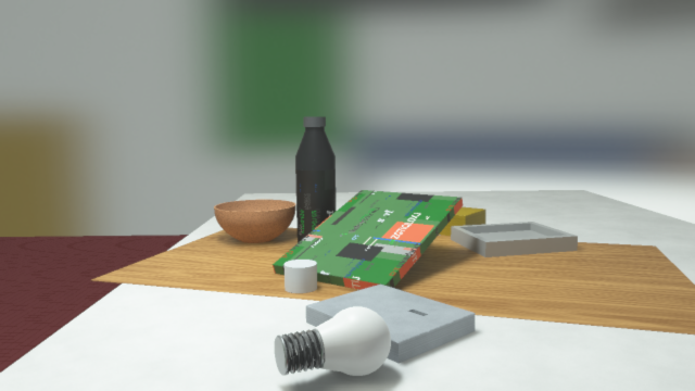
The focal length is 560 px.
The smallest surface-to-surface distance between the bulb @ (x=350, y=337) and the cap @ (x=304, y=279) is 0.158m.
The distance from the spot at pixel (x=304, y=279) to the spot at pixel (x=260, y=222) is 0.210m.
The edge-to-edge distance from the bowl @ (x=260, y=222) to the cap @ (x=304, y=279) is 0.175m.
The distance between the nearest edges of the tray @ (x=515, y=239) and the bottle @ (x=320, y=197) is 0.160m.
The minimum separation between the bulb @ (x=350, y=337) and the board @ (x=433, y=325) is 0.009m.
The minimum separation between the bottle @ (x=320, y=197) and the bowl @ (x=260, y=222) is 0.008m.
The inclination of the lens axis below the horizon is 8°.
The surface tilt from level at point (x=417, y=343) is 90°.
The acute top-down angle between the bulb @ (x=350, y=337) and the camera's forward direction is 66°.
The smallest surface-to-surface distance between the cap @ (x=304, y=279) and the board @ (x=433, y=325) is 0.063m.
